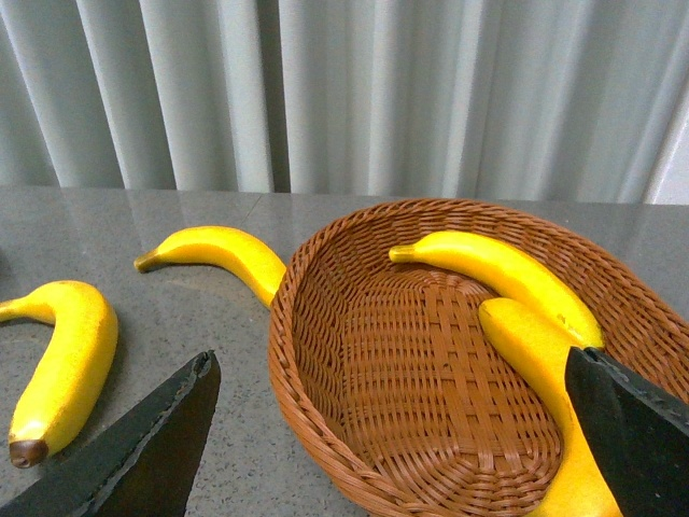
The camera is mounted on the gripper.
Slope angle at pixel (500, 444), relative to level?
3 degrees
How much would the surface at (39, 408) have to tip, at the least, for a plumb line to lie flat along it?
79 degrees
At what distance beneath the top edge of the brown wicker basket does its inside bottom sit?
56mm
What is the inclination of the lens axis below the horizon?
29 degrees
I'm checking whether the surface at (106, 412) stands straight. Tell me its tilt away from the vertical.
90 degrees
